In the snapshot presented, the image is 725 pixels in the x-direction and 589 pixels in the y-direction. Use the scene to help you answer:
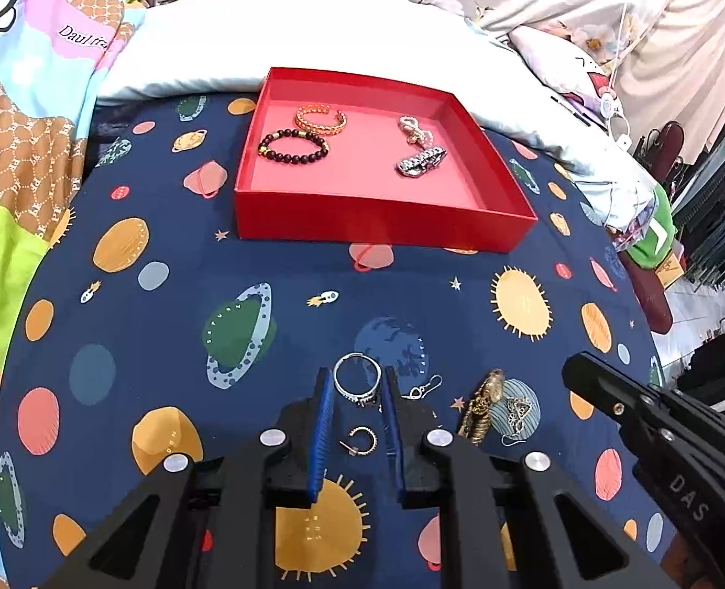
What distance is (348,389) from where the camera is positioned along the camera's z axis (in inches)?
7.50

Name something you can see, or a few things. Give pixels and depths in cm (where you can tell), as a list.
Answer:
- navy bedspread (303, 277): 22.2 cm
- dark beaded bracelet (294, 146)
- gold watchband (481, 408): 19.9 cm
- silver ring (356, 379)
- orange-gold bangle (320, 119)
- silver chain (421, 160)

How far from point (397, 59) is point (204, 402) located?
545 millimetres

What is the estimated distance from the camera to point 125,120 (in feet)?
1.074

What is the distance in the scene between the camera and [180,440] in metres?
0.149

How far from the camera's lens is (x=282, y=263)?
0.736 feet

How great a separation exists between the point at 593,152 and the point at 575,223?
12.15 inches

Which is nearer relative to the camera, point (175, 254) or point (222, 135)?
point (175, 254)

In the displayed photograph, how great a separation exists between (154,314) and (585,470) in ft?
1.147

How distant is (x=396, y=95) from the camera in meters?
0.358

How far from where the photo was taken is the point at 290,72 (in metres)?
0.311

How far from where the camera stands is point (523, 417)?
8.06 inches

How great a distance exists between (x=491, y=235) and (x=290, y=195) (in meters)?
0.166

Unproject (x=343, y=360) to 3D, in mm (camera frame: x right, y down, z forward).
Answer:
(-12, 41, 200)

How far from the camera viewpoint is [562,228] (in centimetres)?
34.2

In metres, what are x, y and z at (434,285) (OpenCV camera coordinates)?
(0.055, -0.007, 0.244)

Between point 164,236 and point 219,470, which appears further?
point 164,236

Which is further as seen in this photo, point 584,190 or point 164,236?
point 584,190
